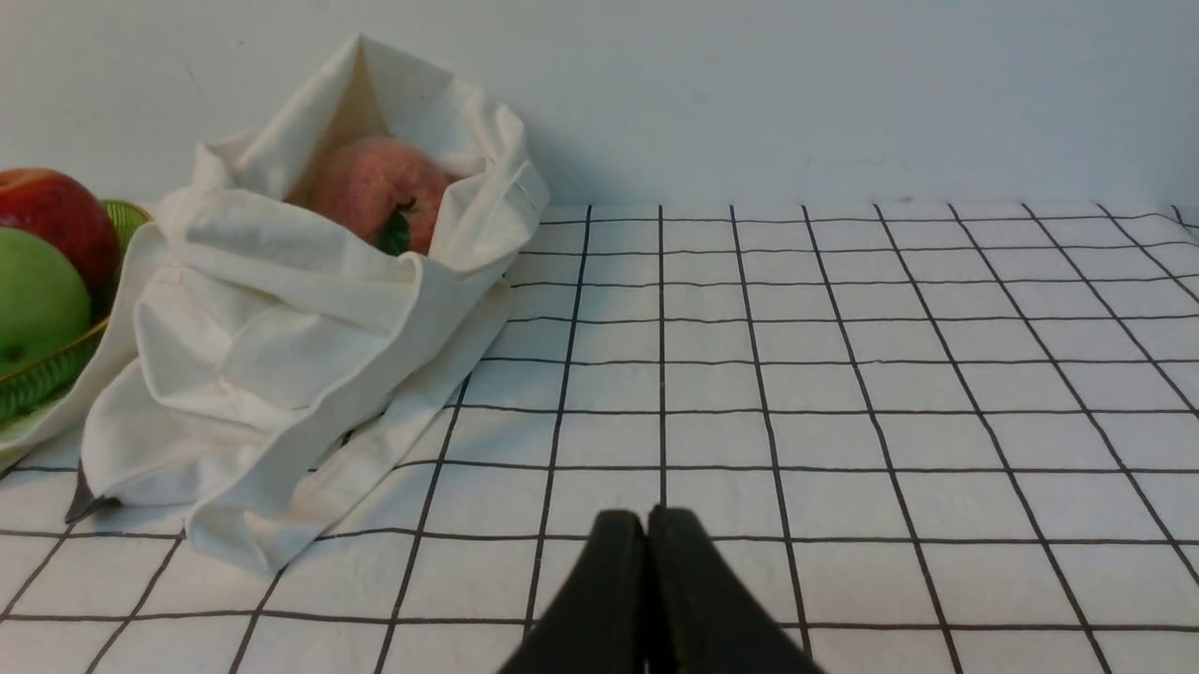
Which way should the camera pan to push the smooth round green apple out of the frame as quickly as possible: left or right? Right
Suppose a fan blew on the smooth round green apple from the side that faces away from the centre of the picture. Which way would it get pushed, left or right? Right
